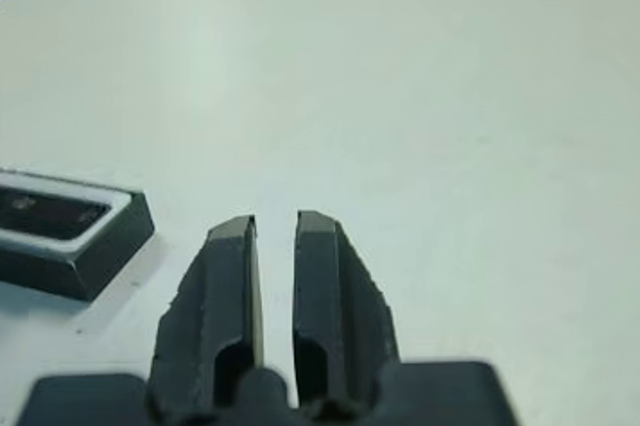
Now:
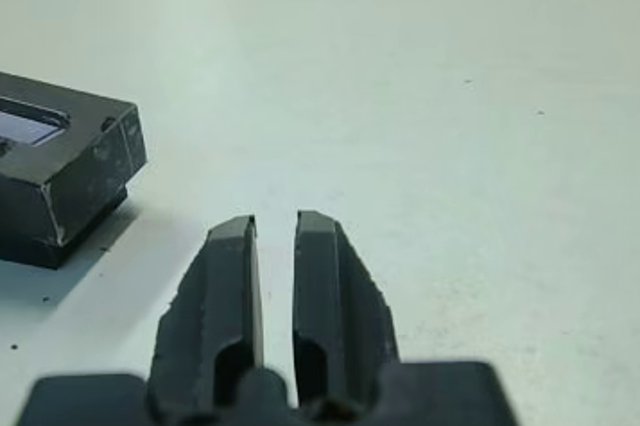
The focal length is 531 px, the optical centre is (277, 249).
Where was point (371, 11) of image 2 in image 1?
[384, 59]
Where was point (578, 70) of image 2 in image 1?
[576, 133]
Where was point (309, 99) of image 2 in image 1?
[324, 145]
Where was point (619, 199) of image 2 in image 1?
[610, 264]
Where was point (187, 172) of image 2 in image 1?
[208, 211]
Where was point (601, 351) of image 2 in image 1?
[590, 410]
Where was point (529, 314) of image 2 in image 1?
[526, 370]
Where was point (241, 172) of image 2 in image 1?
[259, 214]
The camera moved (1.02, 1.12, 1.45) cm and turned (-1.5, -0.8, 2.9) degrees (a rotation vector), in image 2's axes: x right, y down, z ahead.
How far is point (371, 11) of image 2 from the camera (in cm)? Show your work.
Same point in image 1: (384, 59)
Lens distortion: small
Corrected for the turn = (384, 59) rotated by (1.5, 0.8, -2.9) degrees = (383, 37)
Parallax in y = 37 - 11 = 26 px
Pixels from centre = 37 - 249 = -212 px
Depth = (focal length * move down - pixels from centre * move ahead) / parallax = (531 * 1.12 - (-212) * 1.45) / 26 = (594.72 - (-307.4)) / 26 = 902.12 / 26 = 34.7 cm
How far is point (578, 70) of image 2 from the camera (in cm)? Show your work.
Same point in image 1: (576, 133)
Lens distortion: small
Corrected for the turn = (576, 133) rotated by (1.5, 0.8, -2.9) degrees = (581, 102)
Parallax in y = 102 - 70 = 32 px
Pixels from centre = 102 - 249 = -147 px
Depth = (focal length * move down - pixels from centre * move ahead) / parallax = (531 * 1.12 - (-147) * 1.45) / 32 = (594.72 - (-213.15)) / 32 = 807.87 / 32 = 25.2 cm
